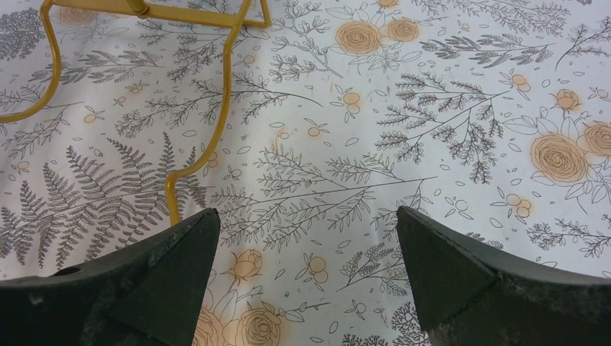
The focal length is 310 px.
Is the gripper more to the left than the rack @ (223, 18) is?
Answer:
Nope
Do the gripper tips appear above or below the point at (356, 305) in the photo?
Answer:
Above
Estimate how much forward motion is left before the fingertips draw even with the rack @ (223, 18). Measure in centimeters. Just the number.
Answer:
14.8
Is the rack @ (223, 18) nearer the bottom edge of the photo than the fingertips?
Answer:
Nope
